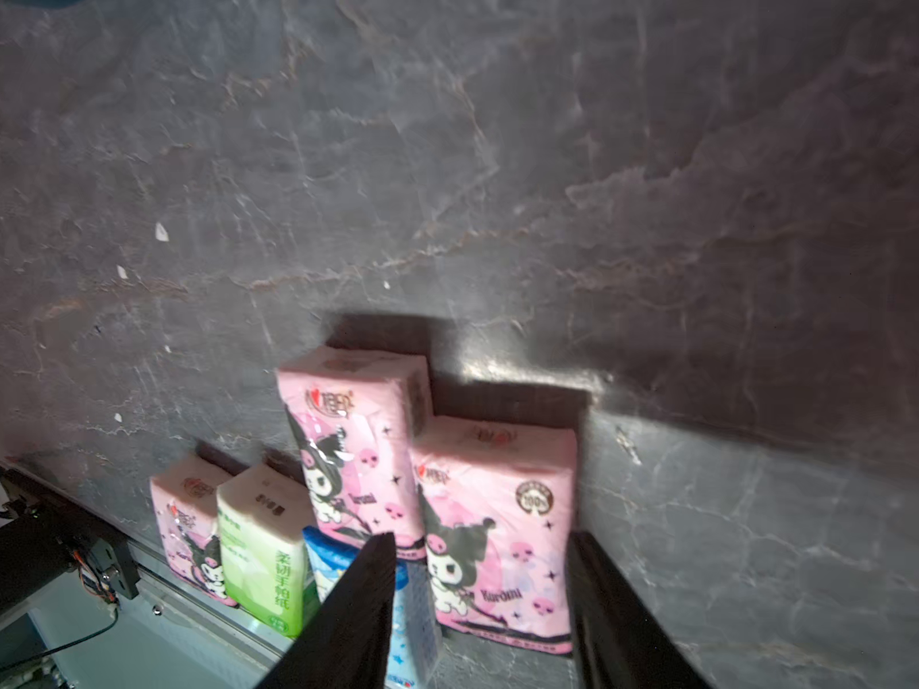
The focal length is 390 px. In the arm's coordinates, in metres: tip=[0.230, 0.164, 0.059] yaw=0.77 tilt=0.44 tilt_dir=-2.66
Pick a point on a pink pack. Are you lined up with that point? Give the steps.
Pink pack: at (497, 512)
Going straight down, the gripper lands at: (511, 491)
Gap right in the image ≈ -0.004 m
Gap up in the image ≈ -0.009 m
Image right, in the arm's axes = (cos(yaw), sin(yaw)) = (cos(0.77), sin(0.77)) = (0.718, 0.696)
Image up, in the arm's axes = (-sin(yaw), cos(yaw)) = (-0.696, 0.718)
Move = gap right · image right + gap up · image up = -0.004 · (0.718, 0.696) + (-0.009) · (-0.696, 0.718) = (0.003, -0.009) m
New position = tip + move = (0.230, 0.164) + (0.003, -0.009) = (0.233, 0.155) m
Length of the move = √(0.003² + (-0.009)²) = 0.009 m
Lined up (within 0.02 m)? 0.009 < 0.02, so yes
